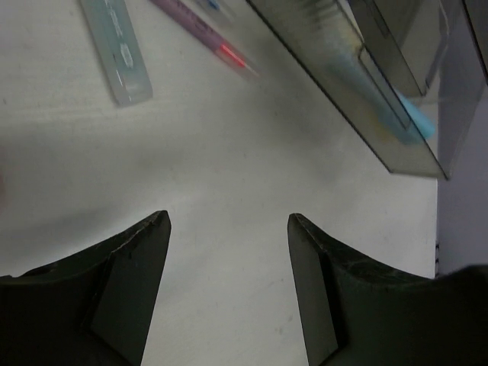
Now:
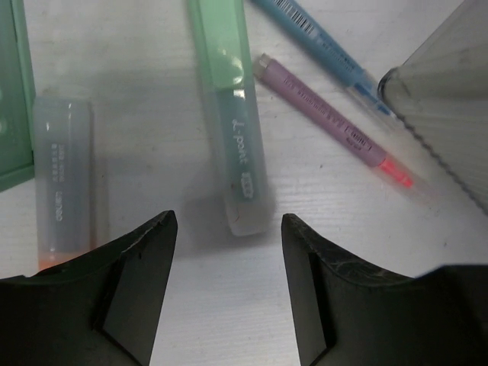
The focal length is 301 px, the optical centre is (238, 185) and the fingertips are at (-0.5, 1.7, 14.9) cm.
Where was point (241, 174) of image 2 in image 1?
[119, 45]
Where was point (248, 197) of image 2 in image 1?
[130, 67]
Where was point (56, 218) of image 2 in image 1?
out of view
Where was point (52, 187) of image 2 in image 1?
out of view
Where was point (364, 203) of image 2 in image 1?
[209, 77]
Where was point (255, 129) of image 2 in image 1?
[123, 7]
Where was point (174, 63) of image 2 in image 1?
out of view
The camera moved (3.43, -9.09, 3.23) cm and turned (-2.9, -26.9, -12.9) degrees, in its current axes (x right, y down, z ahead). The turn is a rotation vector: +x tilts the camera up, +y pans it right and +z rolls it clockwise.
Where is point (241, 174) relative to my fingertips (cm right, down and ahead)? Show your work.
In image 1: (119, 45)
Lens distortion: small
Corrected for the turn = (119, 45) rotated by (2.9, 26.9, 12.9) degrees = (299, 26)
Disparity in y = 26 - 174 = -148 px
Pixels from centre = 26 - 185 = -159 px
Depth = (focal length * move down - pixels from centre * move ahead) / disparity = (301 * (-9.09) - (-159) * 3.23) / (-148) = (-2736.09 - (-513.57)) / (-148) = -2222.52 / (-148) = 15.0 cm
Right of the camera = (x - centre x) * depth / focal length = (241 - 238) * 15.0 / 301 = 0.1 cm
Down from the camera = (y - centre y) * depth / focal length = (174 - 185) * 15.0 / 301 = -0.5 cm
Offset = (right, down, depth) - fingertips = (0.1, -0.5, 15.0) - (-0.5, 1.7, 14.9) = (0.6, -2.2, 0.1) cm
Between the fingers? no
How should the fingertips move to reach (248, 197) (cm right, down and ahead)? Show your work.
In image 1: (130, 67)
Lens distortion: small
Corrected for the turn = (130, 67) rotated by (2.9, 26.9, 12.9) degrees = (304, 48)
Disparity in y = 48 - 197 = -149 px
Pixels from centre = 48 - 185 = -137 px
Depth = (focal length * move down - pixels from centre * move ahead) / disparity = (301 * (-9.09) - (-137) * 3.23) / (-149) = (-2736.09 - (-442.51)) / (-149) = -2293.58 / (-149) = 15.4 cm
Right of the camera = (x - centre x) * depth / focal length = (248 - 238) * 15.4 / 301 = 0.5 cm
Down from the camera = (y - centre y) * depth / focal length = (197 - 185) * 15.4 / 301 = 0.6 cm
Offset = (right, down, depth) - fingertips = (0.5, 0.6, 15.4) - (-0.5, 1.7, 14.9) = (1.0, -1.1, 0.5) cm
Between the fingers? maybe
